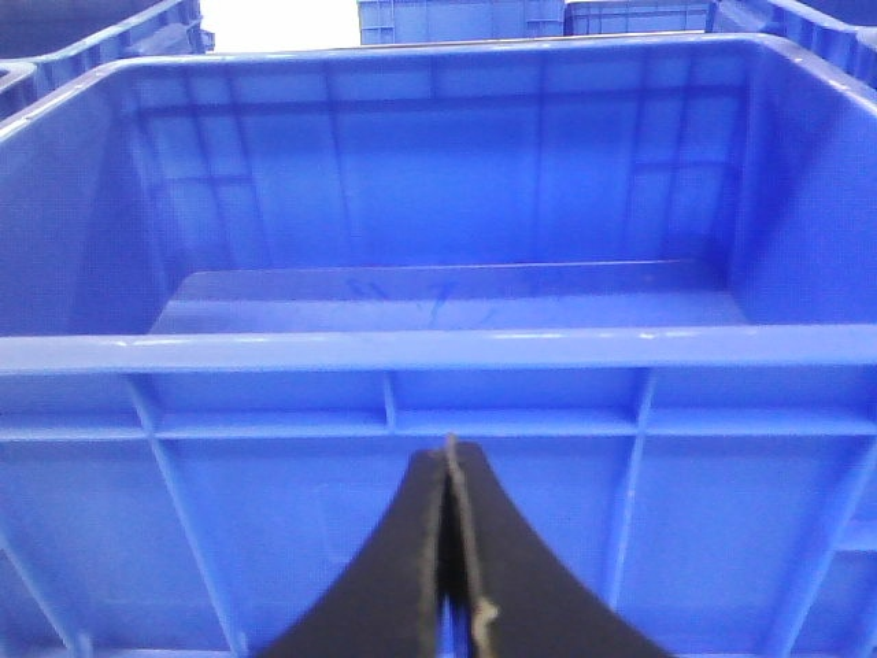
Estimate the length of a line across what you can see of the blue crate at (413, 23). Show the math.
True size ~ 41.8 cm
Edge pixels: (361, 22), (562, 22)
Apparent size = 562 - 361 = 201 px
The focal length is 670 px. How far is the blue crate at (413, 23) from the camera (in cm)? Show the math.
Distance from the camera = focal length * true size / apparent size = 670 * 41.8 / 201 = 139.3 cm
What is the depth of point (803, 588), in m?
0.221
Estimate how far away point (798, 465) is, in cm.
19.6
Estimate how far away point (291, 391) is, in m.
0.186
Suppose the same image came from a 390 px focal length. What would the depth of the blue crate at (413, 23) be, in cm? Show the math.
Distance from the camera = focal length * true size / apparent size = 390 * 41.8 / 201 = 81.1 cm
